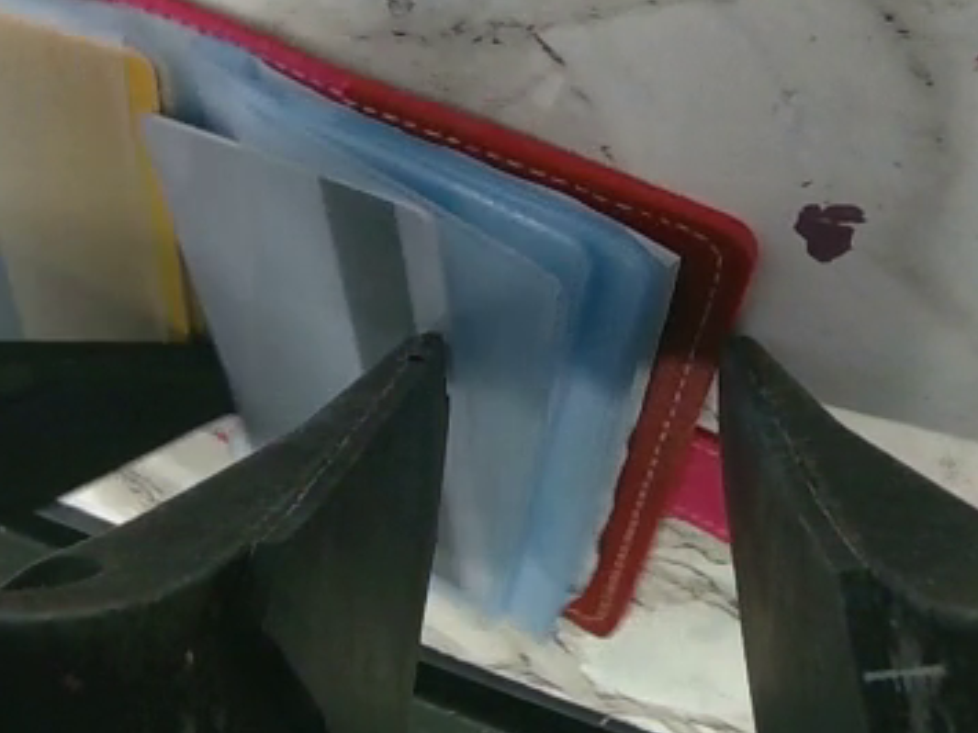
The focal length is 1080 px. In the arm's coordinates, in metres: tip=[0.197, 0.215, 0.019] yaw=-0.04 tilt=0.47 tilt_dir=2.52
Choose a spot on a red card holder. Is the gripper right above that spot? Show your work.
Red card holder: at (714, 246)
Going straight down, the gripper lands at: (580, 361)
Error right in the image: about 0.016 m
Error up in the image: about 0.019 m
Image right, in the arm's axes = (cos(yaw), sin(yaw)) = (cos(-0.04), sin(-0.04)) = (0.999, -0.040)
Image up, in the arm's axes = (-sin(yaw), cos(yaw)) = (0.040, 0.999)
Move = error right * image right + error up * image up = 0.016 * (0.999, -0.040) + 0.019 * (0.040, 0.999) = (0.017, 0.018) m
Goal = tip + move = (0.197, 0.215) + (0.017, 0.018) = (0.214, 0.233) m
Length of the move = sqrt(0.017^2 + 0.018^2) = 0.025 m
Lined up (within 0.02 m)? 0.025 >= 0.02, so no
